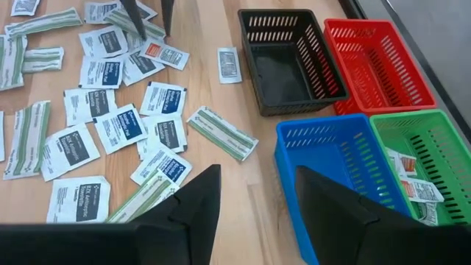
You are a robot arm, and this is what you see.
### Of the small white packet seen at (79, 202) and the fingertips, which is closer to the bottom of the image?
the small white packet seen at (79, 202)

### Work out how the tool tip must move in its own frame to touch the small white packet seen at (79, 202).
left: 170 millimeters, down: 96 millimeters and forward: 106 millimeters

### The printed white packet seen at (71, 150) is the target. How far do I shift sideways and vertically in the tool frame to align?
left: 193 millimeters and down: 55 millimeters

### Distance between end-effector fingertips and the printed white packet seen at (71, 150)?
about 246 millimeters

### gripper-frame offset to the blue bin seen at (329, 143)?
right: 112 millimeters, down: 67 millimeters and forward: 192 millimeters

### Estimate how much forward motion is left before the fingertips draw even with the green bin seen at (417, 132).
about 206 millimeters

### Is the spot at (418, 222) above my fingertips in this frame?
no

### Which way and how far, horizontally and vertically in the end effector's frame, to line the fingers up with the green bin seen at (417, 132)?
right: 237 millimeters and down: 57 millimeters

